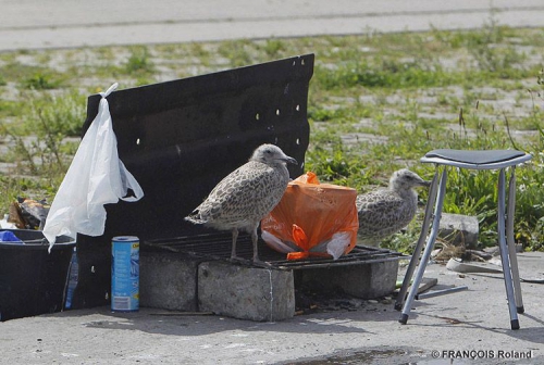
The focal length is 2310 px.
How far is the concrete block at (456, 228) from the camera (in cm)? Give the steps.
Edges: (438, 228), (478, 233)
True span ≈ 29.1 cm
Apparent span = √((478 − 438)² + (233 − 228)²) = 40 px
Distance = focal length × true span ÷ apparent span = 2310 × 29.1 ÷ 40 = 1680.5 cm
